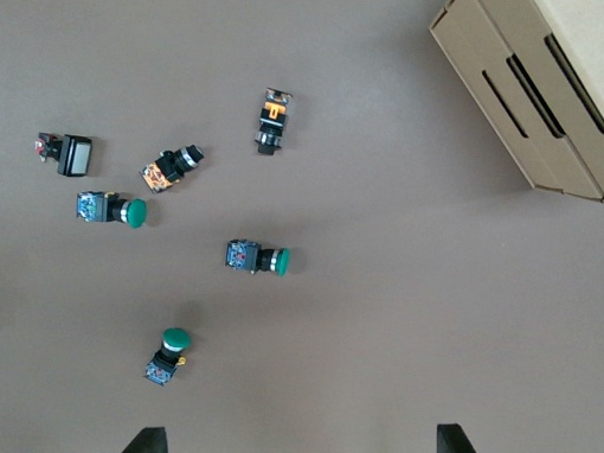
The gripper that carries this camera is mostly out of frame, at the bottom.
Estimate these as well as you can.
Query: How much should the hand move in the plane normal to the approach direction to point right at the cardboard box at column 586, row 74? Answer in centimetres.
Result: right 19.4, up 17.7
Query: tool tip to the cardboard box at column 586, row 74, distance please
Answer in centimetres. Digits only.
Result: 31.9
